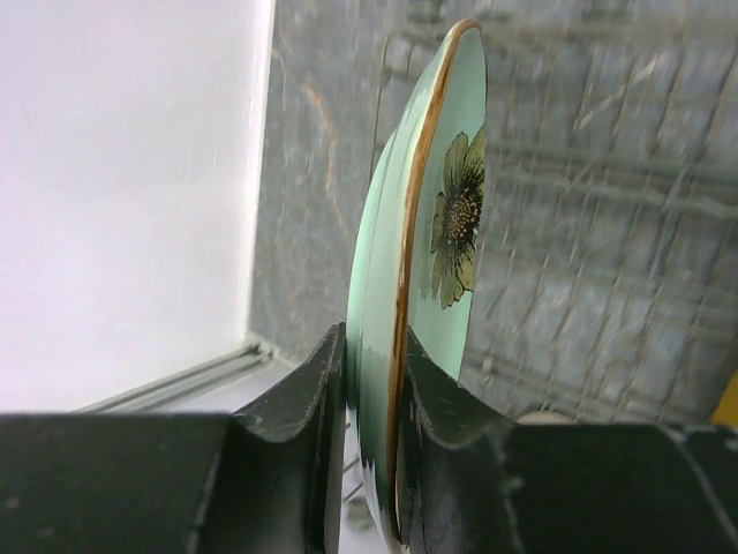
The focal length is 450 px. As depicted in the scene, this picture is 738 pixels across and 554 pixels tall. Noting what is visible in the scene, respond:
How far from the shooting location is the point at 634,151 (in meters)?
0.337

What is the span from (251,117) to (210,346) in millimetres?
324

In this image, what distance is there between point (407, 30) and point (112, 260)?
1.298 feet

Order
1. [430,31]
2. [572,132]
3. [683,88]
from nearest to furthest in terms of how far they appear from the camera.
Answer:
[683,88], [572,132], [430,31]

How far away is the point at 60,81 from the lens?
40.9cm

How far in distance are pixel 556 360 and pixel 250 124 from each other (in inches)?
17.80

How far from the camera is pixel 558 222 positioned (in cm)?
37.9

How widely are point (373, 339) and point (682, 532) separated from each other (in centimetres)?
8.4

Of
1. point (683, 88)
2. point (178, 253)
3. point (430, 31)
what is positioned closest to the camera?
point (683, 88)

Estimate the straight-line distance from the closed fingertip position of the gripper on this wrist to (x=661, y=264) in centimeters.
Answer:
29.3

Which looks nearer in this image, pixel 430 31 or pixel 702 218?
pixel 702 218

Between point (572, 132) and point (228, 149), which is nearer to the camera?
point (572, 132)

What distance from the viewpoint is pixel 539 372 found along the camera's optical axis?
414 mm

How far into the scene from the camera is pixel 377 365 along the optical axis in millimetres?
109

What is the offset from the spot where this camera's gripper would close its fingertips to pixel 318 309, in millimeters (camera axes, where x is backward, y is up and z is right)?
(-420, -20, -70)

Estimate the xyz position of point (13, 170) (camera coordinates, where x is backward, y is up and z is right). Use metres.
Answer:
(-0.403, 0.098, -0.327)

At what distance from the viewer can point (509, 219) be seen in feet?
1.326

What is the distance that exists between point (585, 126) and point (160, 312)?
51.3 cm

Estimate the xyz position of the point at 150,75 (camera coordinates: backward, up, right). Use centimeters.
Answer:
(-46.7, 21.2, -23.5)

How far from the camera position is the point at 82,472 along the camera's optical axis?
0.032 metres

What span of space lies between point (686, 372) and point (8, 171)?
0.596m

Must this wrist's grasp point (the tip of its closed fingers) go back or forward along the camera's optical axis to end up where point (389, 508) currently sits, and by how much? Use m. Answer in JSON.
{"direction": "back", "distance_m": 0.048}

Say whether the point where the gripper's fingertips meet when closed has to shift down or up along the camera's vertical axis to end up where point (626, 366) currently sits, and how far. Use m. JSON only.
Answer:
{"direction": "down", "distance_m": 0.053}

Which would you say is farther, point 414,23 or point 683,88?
point 414,23

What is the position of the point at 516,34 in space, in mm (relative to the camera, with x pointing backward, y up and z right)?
(-371, 203, 116)

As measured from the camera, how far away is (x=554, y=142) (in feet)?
1.210

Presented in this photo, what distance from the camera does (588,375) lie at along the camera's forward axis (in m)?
0.388
